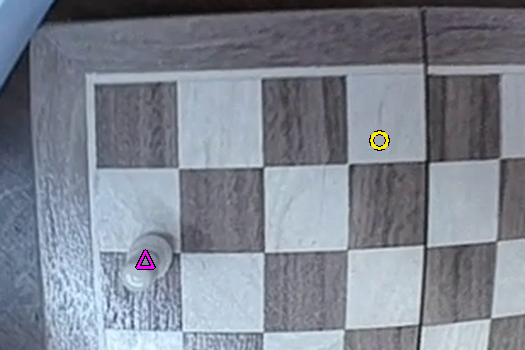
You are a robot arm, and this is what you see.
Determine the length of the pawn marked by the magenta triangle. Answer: ~2.4 centimetres
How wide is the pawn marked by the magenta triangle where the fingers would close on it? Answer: ~1.5 centimetres
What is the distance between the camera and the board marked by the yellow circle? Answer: ~19.2 centimetres
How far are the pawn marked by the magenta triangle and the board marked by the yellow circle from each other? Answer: ~9.1 centimetres
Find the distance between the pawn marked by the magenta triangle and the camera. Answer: ~19.2 centimetres
